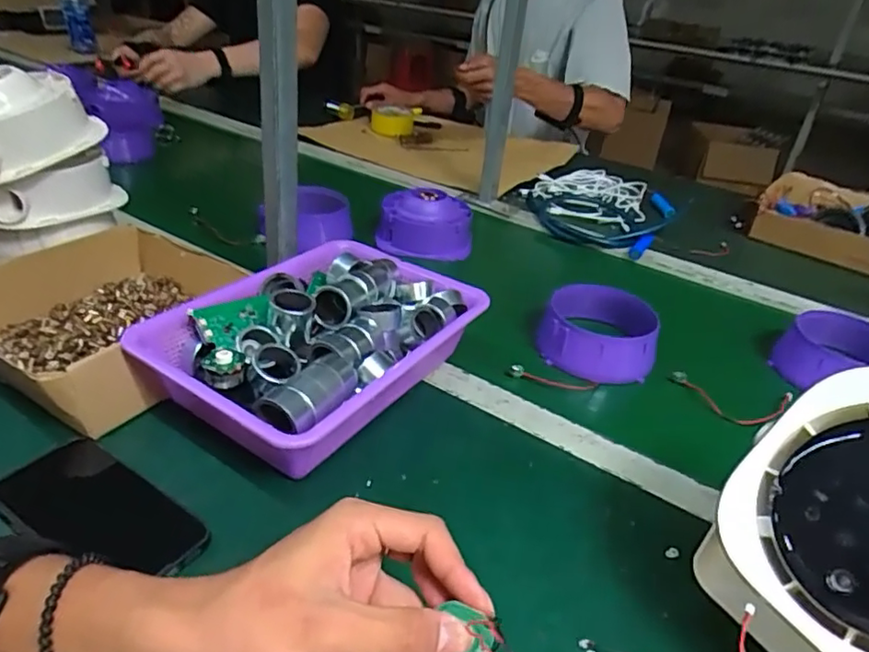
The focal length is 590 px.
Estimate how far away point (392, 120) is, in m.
1.140
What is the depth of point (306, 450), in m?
0.490
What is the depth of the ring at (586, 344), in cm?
63.6
